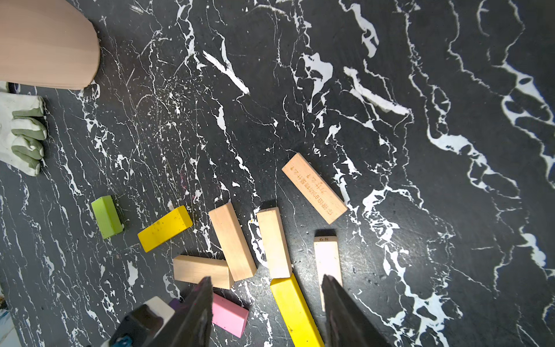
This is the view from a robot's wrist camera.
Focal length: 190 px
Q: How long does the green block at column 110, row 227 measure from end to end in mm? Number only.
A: 60
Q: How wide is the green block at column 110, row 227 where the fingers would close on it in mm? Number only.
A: 36
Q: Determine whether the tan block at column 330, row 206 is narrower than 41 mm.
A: Yes
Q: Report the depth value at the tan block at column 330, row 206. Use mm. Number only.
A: 202
